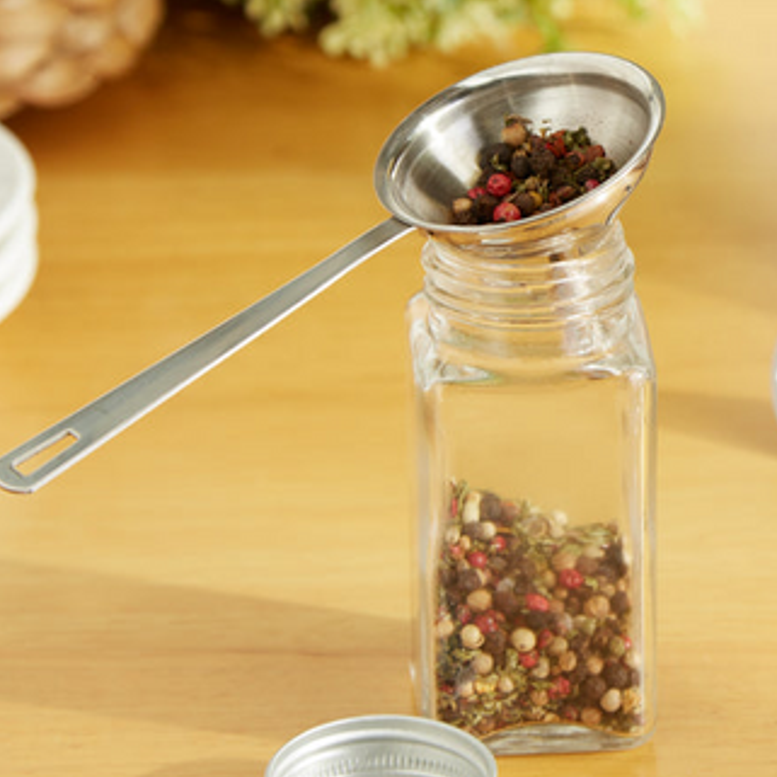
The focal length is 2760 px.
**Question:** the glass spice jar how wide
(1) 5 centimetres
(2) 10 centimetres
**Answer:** 1

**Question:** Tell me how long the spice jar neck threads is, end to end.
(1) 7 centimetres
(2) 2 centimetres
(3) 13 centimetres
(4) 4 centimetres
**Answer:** 4

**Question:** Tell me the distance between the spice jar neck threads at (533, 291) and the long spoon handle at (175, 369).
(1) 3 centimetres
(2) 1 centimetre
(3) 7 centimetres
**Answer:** 3

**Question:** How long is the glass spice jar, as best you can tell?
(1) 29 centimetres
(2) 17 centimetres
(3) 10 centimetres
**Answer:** 3

